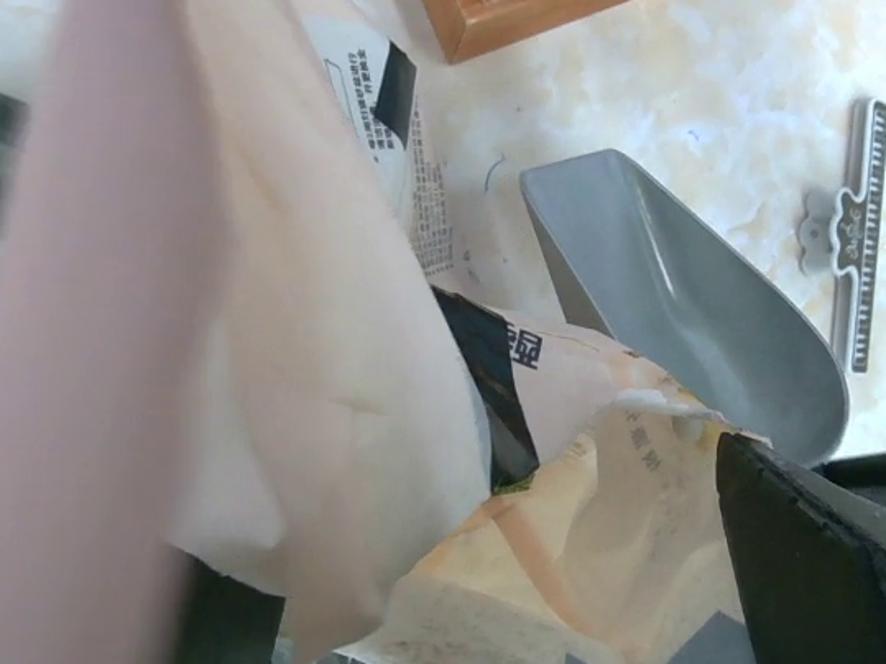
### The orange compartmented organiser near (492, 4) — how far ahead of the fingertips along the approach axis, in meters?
0.220 m ahead.

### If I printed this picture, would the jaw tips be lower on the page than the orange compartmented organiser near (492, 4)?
Yes.

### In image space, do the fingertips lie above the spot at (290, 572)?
Yes.

